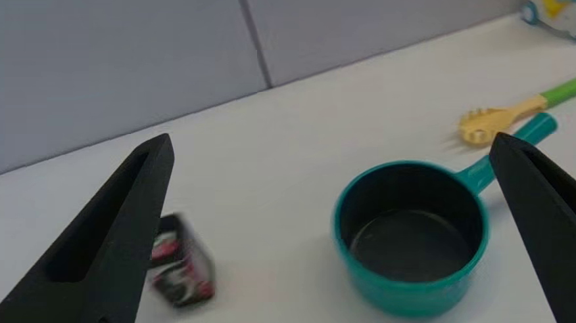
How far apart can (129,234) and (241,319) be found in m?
0.301

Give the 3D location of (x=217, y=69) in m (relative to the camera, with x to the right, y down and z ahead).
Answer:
(-0.087, -0.116, 0.539)

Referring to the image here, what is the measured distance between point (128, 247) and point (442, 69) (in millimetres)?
524

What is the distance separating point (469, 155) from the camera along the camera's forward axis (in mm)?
429

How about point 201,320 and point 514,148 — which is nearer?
point 514,148

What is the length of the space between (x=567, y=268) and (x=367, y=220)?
0.987 ft

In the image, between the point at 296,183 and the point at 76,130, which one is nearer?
the point at 296,183

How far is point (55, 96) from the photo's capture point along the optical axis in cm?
52.0

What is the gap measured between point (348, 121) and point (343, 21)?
129 mm

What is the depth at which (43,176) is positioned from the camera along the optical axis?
56.1cm

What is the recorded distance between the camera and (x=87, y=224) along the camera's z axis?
86 millimetres

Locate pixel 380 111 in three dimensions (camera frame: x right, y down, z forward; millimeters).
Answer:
(111, -60, 506)

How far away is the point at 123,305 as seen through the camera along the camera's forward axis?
0.082 meters

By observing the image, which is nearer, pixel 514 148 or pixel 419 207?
pixel 514 148

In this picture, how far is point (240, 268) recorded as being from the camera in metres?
0.399

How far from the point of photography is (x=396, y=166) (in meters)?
0.355

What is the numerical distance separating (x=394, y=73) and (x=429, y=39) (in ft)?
0.257

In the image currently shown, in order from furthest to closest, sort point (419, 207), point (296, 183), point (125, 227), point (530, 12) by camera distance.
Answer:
point (530, 12) → point (296, 183) → point (419, 207) → point (125, 227)

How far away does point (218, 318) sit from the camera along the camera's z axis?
369mm

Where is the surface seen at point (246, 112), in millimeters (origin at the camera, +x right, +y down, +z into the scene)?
(-54, -64, 562)

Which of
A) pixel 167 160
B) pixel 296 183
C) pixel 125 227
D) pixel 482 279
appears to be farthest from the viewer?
pixel 296 183

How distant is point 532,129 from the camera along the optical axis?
329mm

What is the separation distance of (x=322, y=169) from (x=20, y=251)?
0.347m
